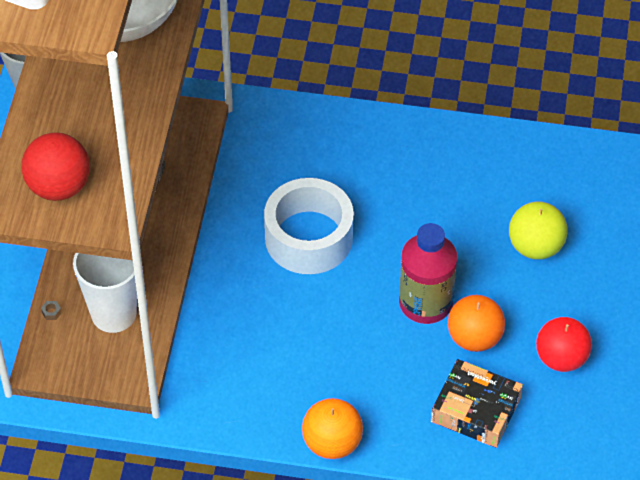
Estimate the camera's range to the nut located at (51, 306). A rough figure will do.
Close to 2.3 meters.
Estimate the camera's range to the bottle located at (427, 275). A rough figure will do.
Close to 2.3 meters.
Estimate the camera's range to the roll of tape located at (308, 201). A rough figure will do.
Close to 2.4 meters.
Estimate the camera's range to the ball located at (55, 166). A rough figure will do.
Close to 2.0 meters.
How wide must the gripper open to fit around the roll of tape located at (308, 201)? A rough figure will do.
0.1 meters, roughly.
